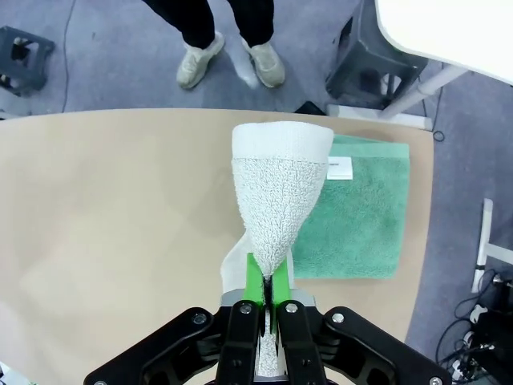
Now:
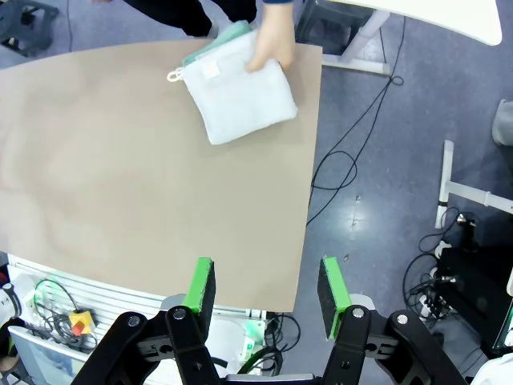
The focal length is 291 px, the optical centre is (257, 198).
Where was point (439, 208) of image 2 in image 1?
[477, 272]
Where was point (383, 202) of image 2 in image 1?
[422, 272]
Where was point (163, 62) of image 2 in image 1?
[192, 148]
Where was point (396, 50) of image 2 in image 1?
[436, 101]
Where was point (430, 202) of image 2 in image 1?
[468, 267]
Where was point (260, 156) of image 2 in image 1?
[345, 300]
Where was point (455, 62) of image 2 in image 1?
[492, 111]
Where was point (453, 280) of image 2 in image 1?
[491, 347]
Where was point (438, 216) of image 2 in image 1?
[476, 281]
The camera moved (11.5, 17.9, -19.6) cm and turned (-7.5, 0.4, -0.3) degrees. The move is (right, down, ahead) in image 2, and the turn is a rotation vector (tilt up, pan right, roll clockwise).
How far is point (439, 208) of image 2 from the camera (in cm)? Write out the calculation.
Match in image 1: (477, 272)
Lens distortion: too large to triangulate
Depth ≈ 143.1 cm
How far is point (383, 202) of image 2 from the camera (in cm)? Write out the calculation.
Match in image 1: (422, 272)
Lens distortion: too large to triangulate
Depth ≈ 147.3 cm
